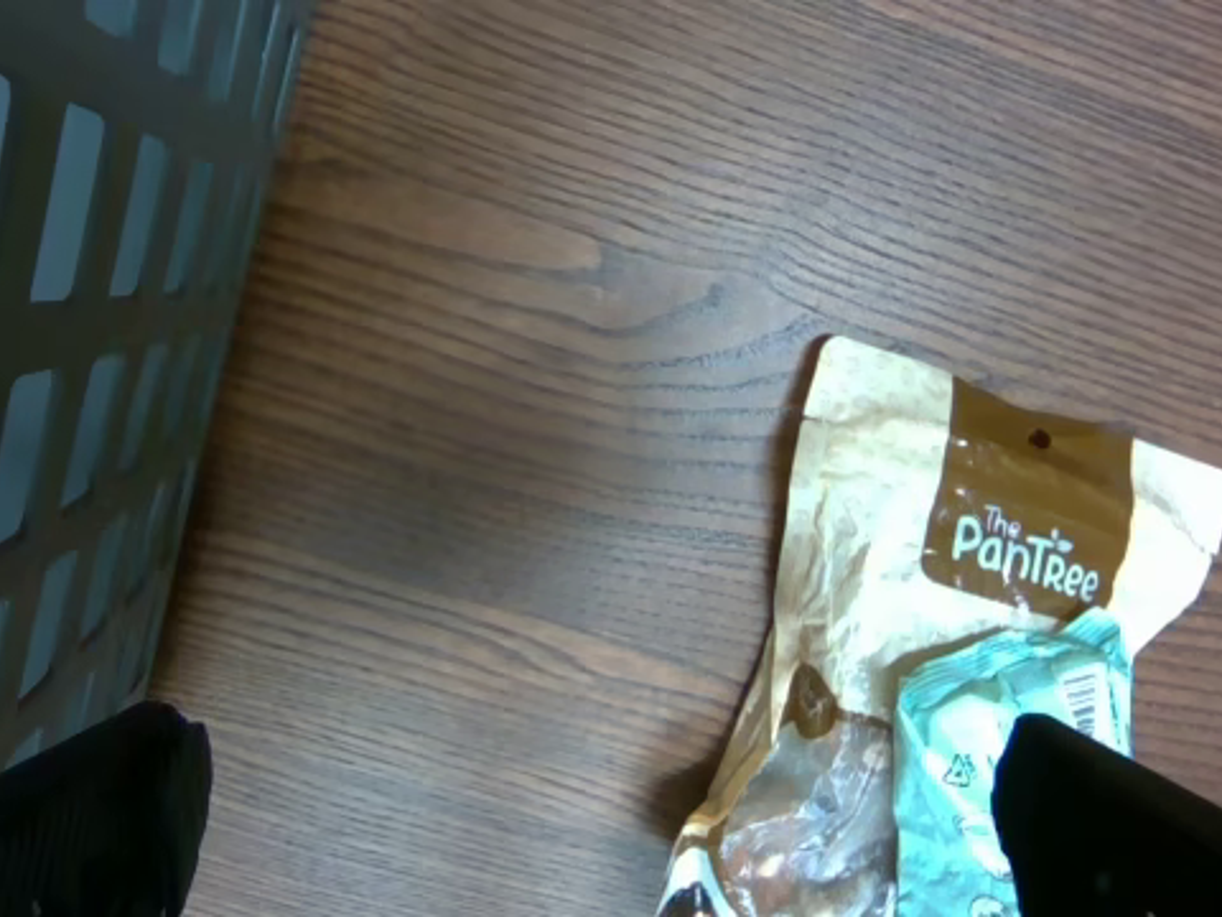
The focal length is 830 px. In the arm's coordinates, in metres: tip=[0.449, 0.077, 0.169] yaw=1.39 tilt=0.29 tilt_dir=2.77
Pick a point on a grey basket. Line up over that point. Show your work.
Grey basket: at (21, 149)
Spot straight below the gripper: (557, 472)
Offset right in the picture ~ -0.072 m
Offset up in the picture ~ 0.070 m
Picture right, in the arm's axes = (cos(yaw), sin(yaw)) = (cos(1.39), sin(1.39)) = (0.180, 0.984)
Picture up, in the arm's axes = (-sin(yaw), cos(yaw)) = (-0.984, 0.180)
Move = offset right * picture right + offset up * picture up = -0.072 * (0.180, 0.984) + 0.070 * (-0.984, 0.180) = (-0.082, -0.058) m
Goal = tip + move = (0.449, 0.077) + (-0.082, -0.058) = (0.367, 0.019) m
Distance to move = sqrt((-0.082)**2 + (-0.058)**2) = 0.100 m
Lined up before moving (within 0.02 m)? 0.100 >= 0.02, so no
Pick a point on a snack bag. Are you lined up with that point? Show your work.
Snack bag: at (989, 518)
Spot straight below the gripper: (557, 472)
Offset right in the picture ~ 0.130 m
Offset up in the picture ~ -0.009 m
Picture right, in the arm's axes = (cos(yaw), sin(yaw)) = (cos(1.39), sin(1.39)) = (0.180, 0.984)
Picture up, in the arm's axes = (-sin(yaw), cos(yaw)) = (-0.984, 0.180)
Move = offset right * picture right + offset up * picture up = 0.130 * (0.180, 0.984) + (-0.009) * (-0.984, 0.180) = (0.032, 0.126) m
Goal = tip + move = (0.449, 0.077) + (0.032, 0.126) = (0.481, 0.203) m
Distance to move = sqrt(0.032**2 + 0.126**2) = 0.130 m
Lined up (within 0.02 m)? 0.130 >= 0.02, so no
